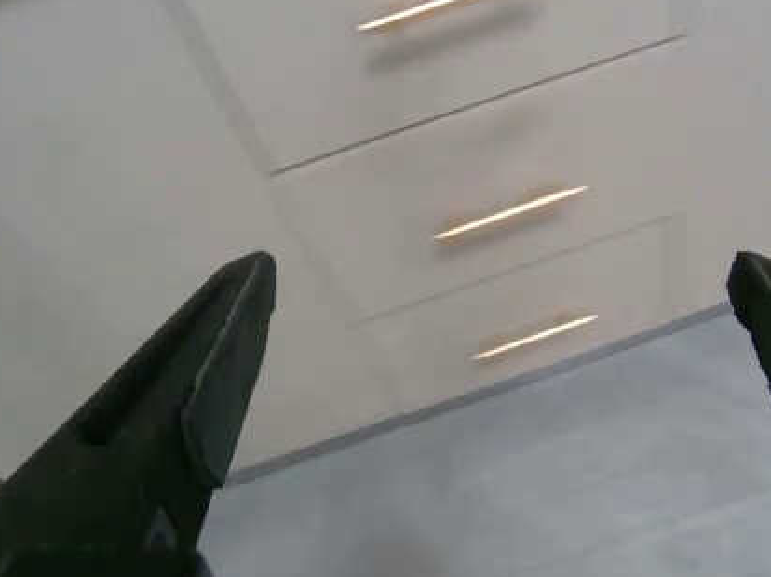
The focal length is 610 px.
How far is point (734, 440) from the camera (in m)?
0.806
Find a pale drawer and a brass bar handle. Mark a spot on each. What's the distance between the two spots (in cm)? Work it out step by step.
Pale drawer: at (581, 133), depth ~ 61.8 cm
Brass bar handle: at (457, 229), depth ~ 65.6 cm
Difference across the image ~ 15.9 cm
Depth difference = 65.6 - 61.8 = 3.8 cm
Distance = sqrt(difference across the image**2 + depth difference**2) = sqrt(15.9**2 + 3.8**2) = 16.3 cm
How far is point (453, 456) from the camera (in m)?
0.867
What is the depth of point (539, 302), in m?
0.794
